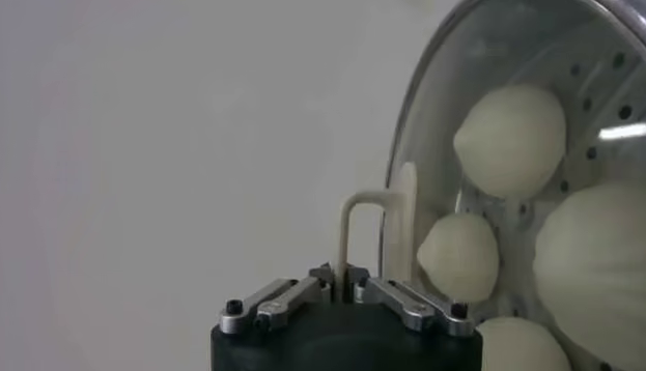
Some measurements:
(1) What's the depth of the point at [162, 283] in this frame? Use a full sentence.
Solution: In this image, the depth of the point at [162, 283] is roughly 506 mm.
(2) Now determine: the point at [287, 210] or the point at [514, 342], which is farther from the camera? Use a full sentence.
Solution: Comparing how far the point at [287, 210] and the point at [514, 342] are from the camera, the farther is the point at [287, 210].
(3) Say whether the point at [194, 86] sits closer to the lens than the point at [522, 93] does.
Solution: nope
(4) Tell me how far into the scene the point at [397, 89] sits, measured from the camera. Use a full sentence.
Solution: The estimated depth of the point at [397, 89] from the camera is 516 mm.
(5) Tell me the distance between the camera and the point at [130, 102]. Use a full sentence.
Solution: The distance between the lens and the point at [130, 102] is 502 mm.
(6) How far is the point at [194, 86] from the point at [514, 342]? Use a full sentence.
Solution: The 3D distance between the point at [194, 86] and the point at [514, 342] comes to 491 mm.
